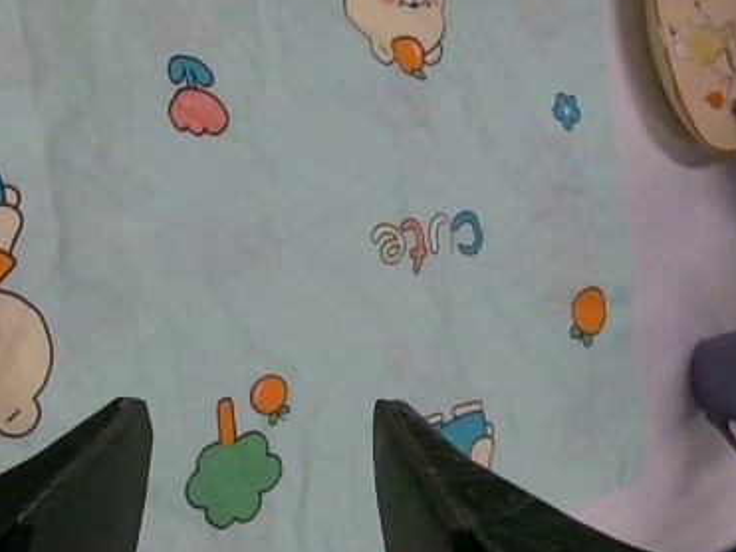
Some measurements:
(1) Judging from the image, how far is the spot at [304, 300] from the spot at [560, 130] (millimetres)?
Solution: My estimate is 238 millimetres.
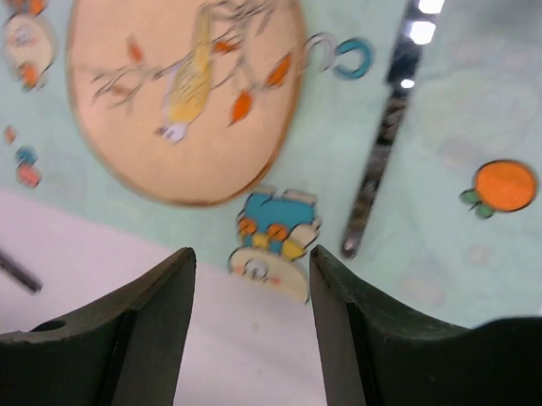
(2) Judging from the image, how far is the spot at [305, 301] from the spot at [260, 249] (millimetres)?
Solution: My estimate is 55 millimetres.
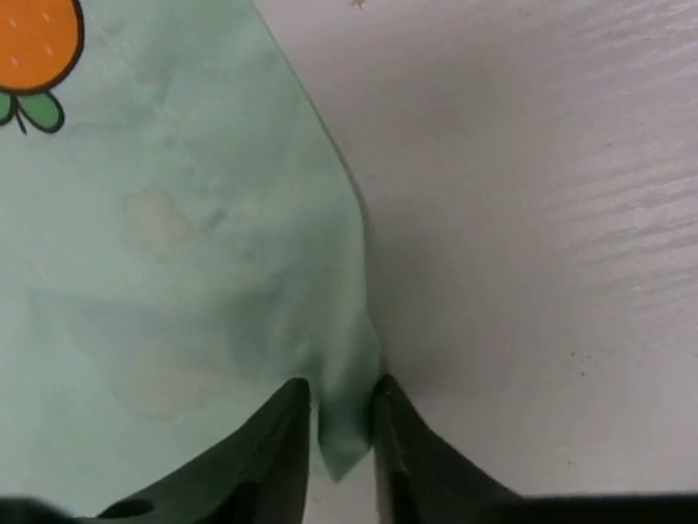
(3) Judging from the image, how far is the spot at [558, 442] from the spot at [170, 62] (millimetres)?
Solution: My estimate is 121 millimetres.
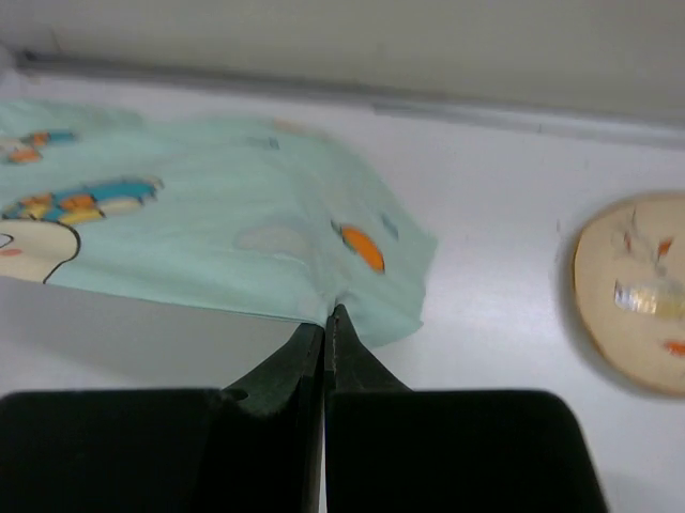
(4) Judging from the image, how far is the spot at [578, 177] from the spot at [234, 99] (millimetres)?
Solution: My estimate is 431 millimetres.
